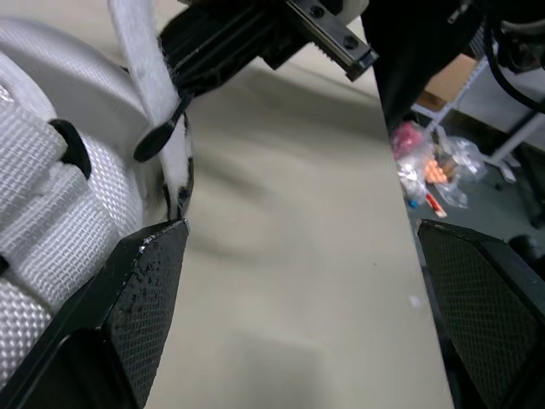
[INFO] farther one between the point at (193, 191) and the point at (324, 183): The point at (324, 183).
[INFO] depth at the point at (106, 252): 0.076 metres.
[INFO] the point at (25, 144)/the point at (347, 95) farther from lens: The point at (347, 95).
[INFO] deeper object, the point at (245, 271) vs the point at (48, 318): The point at (245, 271).
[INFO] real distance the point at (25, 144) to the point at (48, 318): 0.033 metres.
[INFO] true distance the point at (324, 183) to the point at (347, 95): 0.118 metres.
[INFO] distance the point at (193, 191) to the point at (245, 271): 0.044 metres.
